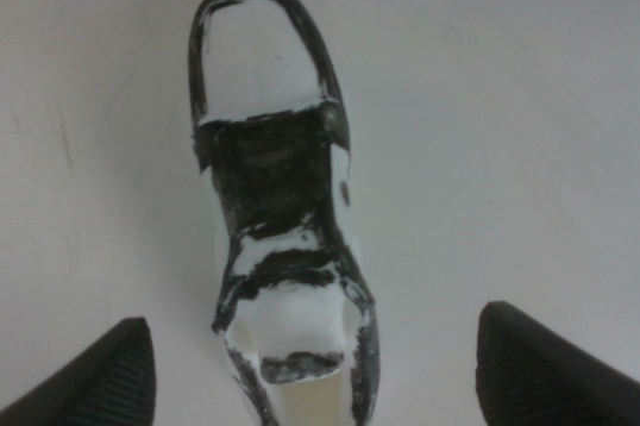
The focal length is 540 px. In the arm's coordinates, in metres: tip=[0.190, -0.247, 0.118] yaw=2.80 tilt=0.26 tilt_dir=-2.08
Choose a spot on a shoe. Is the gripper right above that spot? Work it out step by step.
Shoe: at (295, 326)
Where the gripper would land: (319, 308)
Offset right in the image: about -0.007 m
Offset up in the image: about -0.005 m
Image right, in the arm's axes = (cos(yaw), sin(yaw)) = (cos(2.80), sin(2.80)) = (-0.942, 0.335)
Image up, in the arm's axes = (-sin(yaw), cos(yaw)) = (-0.335, -0.942)
Move = offset right * image right + offset up * image up = -0.007 * (-0.942, 0.335) + (-0.005) * (-0.335, -0.942) = (0.008, 0.002) m
Goal = tip + move = (0.190, -0.247) + (0.008, 0.002) = (0.198, -0.245) m
Distance to move = sqrt(0.008^2 + 0.002^2) = 0.008 m
Lined up (within 0.02 m)? 0.008 < 0.02, so yes
